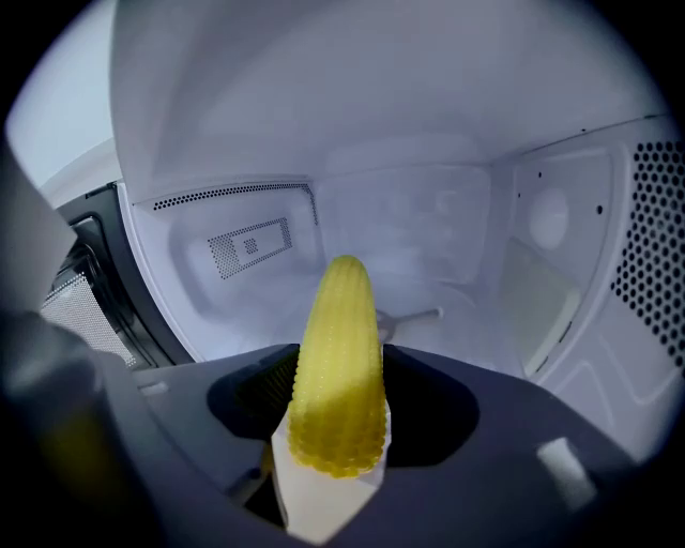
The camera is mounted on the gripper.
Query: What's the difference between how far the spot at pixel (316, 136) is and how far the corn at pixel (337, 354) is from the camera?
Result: About 0.056 metres.
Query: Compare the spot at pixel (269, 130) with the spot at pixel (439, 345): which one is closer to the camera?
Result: It's the spot at pixel (269, 130).
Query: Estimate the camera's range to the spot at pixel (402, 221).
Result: Somewhere near 0.241 metres.
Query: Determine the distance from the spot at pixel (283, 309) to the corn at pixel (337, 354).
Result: About 0.165 metres, straight-line.
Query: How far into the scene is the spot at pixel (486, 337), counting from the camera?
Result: Its depth is about 0.122 metres.
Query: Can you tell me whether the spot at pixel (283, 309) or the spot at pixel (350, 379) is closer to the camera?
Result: That would be the spot at pixel (350, 379).
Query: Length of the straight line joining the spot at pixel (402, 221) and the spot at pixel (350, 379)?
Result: Best guess: 0.234 metres.
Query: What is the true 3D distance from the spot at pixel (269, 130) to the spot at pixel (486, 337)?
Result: Around 0.279 metres.
